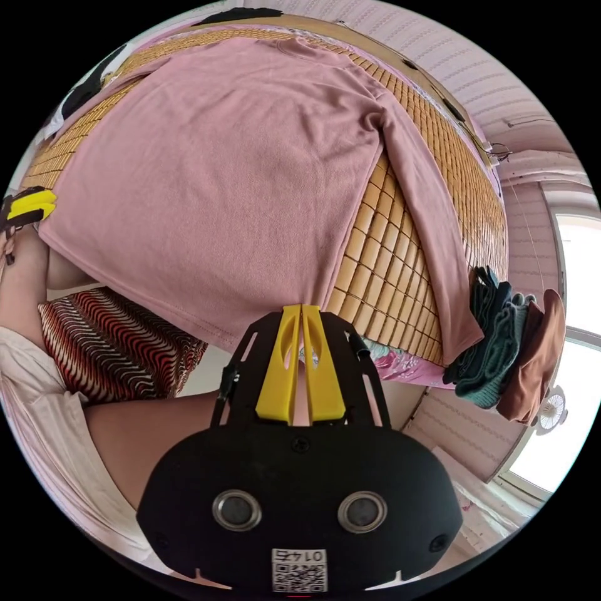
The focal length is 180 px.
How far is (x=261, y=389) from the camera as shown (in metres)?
0.067

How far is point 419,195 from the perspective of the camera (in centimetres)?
22.1

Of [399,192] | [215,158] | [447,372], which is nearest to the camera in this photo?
[215,158]

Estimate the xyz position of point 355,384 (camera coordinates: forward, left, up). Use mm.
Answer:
(68, -22, -32)

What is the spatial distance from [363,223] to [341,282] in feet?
0.293

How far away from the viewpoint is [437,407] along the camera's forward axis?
1058mm

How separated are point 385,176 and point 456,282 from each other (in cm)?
25.5

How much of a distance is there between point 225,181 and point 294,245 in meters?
0.105

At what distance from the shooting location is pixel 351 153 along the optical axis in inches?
6.79

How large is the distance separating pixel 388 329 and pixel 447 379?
269 millimetres

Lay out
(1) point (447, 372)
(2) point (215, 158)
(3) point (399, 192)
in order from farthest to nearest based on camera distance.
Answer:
(1) point (447, 372)
(3) point (399, 192)
(2) point (215, 158)

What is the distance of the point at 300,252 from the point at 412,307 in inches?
8.27

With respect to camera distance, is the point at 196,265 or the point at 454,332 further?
the point at 454,332

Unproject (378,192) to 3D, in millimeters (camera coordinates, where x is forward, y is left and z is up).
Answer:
(214, -113, 171)

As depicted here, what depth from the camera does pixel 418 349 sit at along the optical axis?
0.907ft

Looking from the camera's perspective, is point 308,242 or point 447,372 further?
point 447,372

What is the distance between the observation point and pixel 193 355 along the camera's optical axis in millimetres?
477

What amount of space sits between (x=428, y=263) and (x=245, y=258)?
0.288 m

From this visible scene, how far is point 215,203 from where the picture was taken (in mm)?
151

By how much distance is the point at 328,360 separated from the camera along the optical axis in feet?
0.260

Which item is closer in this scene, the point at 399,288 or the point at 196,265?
the point at 196,265

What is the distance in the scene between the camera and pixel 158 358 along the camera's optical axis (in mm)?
260

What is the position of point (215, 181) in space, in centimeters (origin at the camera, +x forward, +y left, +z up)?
(14.7, 9.3, 13.5)
